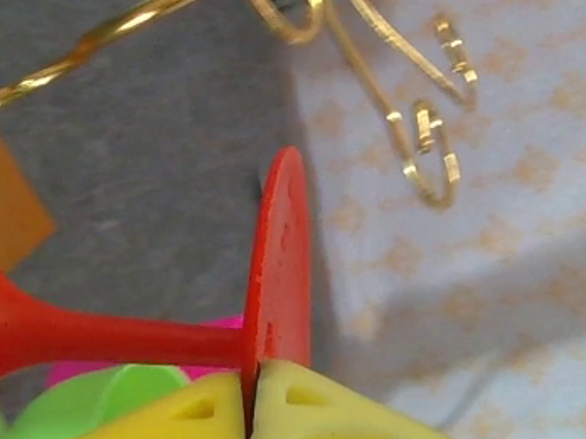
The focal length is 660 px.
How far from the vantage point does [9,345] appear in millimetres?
138

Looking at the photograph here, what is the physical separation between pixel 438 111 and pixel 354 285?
10.08 inches

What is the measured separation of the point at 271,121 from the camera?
863 millimetres

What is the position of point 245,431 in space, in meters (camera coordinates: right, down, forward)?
(-0.005, 0.023, 0.075)

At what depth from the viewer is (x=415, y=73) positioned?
87.7 cm

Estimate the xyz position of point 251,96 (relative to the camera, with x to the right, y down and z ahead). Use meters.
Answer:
(-0.053, -0.157, 0.833)

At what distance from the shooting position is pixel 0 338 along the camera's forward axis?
0.138 metres

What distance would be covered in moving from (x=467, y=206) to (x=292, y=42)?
35.2 centimetres

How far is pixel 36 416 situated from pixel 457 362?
0.606 m

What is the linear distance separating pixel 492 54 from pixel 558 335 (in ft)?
1.132

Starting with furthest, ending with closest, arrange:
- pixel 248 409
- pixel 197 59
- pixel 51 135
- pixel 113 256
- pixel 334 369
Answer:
pixel 334 369, pixel 197 59, pixel 113 256, pixel 51 135, pixel 248 409

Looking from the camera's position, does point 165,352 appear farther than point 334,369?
No

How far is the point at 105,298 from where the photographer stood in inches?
21.58

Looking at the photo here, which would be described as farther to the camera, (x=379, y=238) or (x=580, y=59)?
(x=379, y=238)

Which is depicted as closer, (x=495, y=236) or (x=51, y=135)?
(x=51, y=135)

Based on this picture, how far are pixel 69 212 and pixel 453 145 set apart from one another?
50.9cm

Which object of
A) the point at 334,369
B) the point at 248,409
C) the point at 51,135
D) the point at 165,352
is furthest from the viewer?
the point at 334,369

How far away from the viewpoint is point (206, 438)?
73 millimetres

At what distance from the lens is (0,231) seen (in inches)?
17.61

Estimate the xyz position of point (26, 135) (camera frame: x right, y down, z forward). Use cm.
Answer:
(-21.1, -6.6, 50.8)

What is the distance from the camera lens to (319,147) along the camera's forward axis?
94.7cm

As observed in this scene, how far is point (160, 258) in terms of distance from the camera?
2.028ft

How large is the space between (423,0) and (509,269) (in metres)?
0.367
